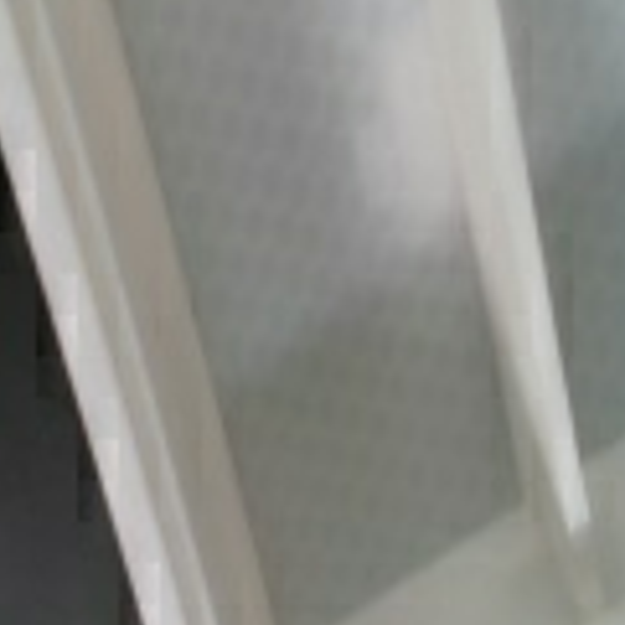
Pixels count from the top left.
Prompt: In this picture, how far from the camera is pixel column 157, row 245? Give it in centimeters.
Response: Approximately 16.4 cm

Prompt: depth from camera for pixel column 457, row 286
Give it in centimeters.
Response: Approximately 18.7 cm

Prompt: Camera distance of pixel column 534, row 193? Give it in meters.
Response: Approximately 0.186 m

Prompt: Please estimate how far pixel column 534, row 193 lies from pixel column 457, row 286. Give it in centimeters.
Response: Approximately 2.0 cm

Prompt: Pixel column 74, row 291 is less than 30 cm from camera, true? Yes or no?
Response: Yes

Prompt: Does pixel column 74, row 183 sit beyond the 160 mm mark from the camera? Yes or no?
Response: No

